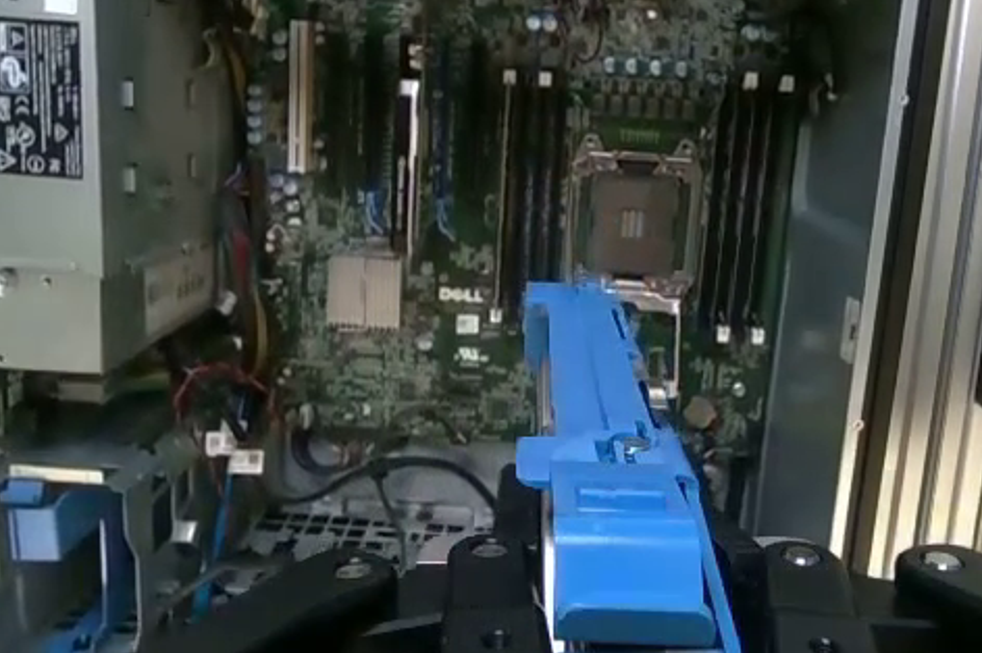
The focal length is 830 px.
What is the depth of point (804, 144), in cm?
47.9
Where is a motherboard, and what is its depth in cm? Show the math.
Location: (471, 134)
Edge pixels: (266, 213), (788, 202)
Apparent span = √((788 - 266)² + (213 - 202)²) = 522 px
Actual span ≈ 31.1 cm
Distance = focal length × actual span / apparent span = 830 × 31.1 / 522 = 49.5 cm
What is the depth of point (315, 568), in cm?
11.1
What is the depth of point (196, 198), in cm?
44.1
